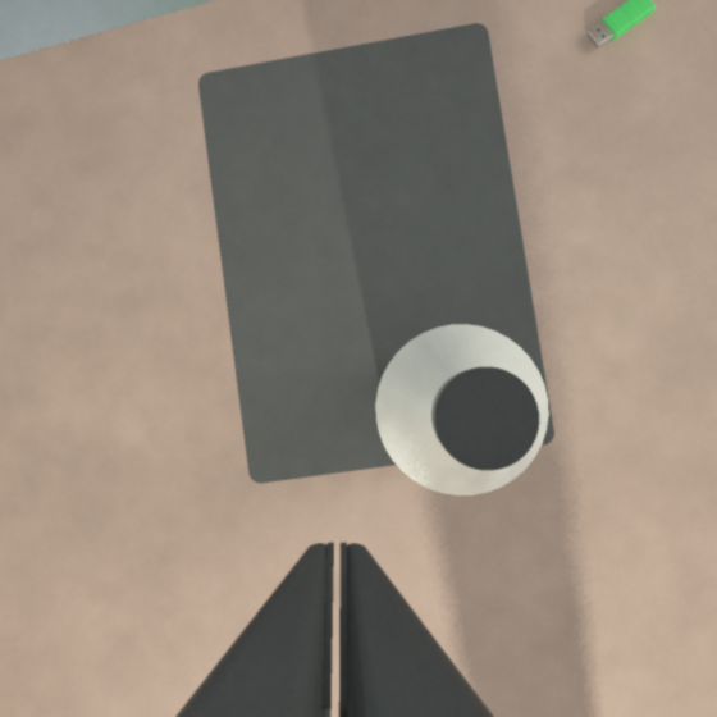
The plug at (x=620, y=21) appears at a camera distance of 35.3 centimetres.
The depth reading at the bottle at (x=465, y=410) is 15.6 centimetres.
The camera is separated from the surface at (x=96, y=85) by 38.6 centimetres.
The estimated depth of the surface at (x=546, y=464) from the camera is 35.0 centimetres.
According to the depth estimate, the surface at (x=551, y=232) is 35.7 centimetres from the camera.
